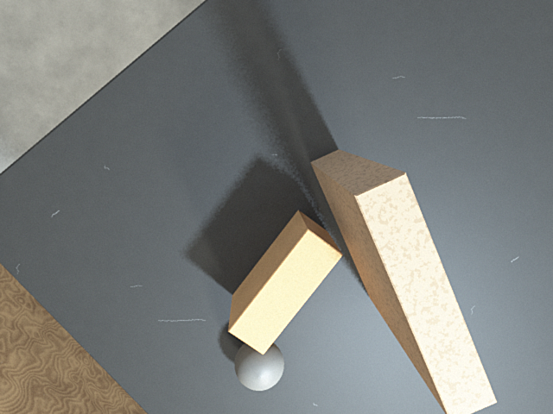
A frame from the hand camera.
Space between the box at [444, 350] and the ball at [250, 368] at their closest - 9.0 centimeters
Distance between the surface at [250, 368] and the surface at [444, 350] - 18.8 centimeters
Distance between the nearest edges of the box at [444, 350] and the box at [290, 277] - 1.0 centimeters
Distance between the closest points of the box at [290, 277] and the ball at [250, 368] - 1.4 centimeters
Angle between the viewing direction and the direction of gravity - 11 deg
